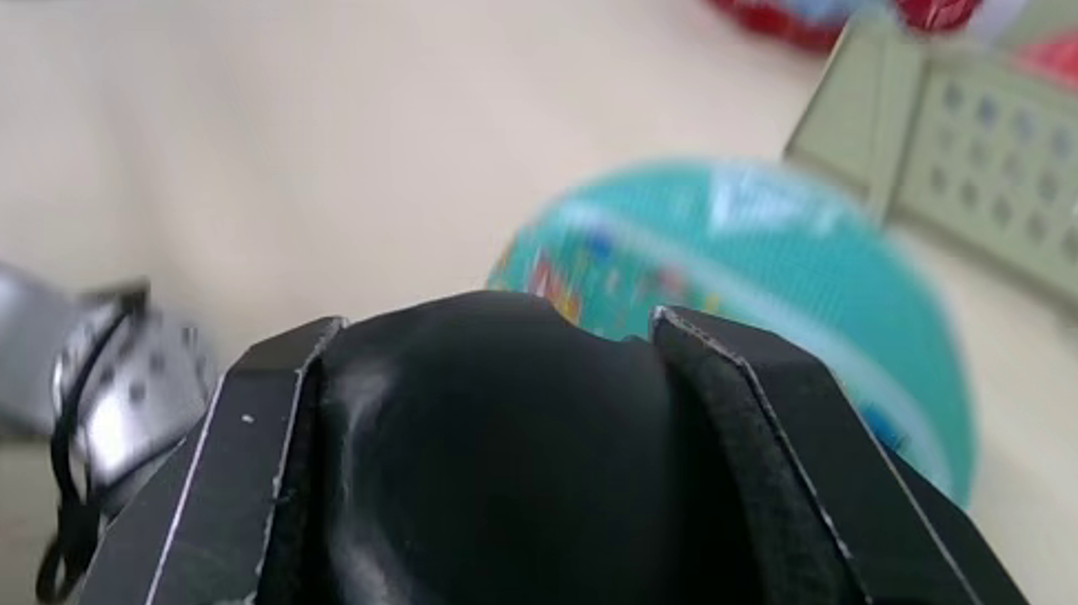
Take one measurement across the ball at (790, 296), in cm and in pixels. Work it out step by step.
Physical size ~ 13.1 cm
Opposite edges: (570, 195), (964, 377)
Apparent size = sqrt((964 - 570)**2 + (377 - 195)**2) = 434 px
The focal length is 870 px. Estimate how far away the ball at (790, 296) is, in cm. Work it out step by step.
Depth = focal length * physical size / apparent size = 870 * 13.1 / 434 = 26.3 cm
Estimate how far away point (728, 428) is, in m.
0.075
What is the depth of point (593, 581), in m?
0.067
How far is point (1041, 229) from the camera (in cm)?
43.1
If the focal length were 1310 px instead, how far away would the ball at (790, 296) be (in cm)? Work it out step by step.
Depth = focal length * physical size / apparent size = 1310 * 13.1 / 434 = 39.5 cm
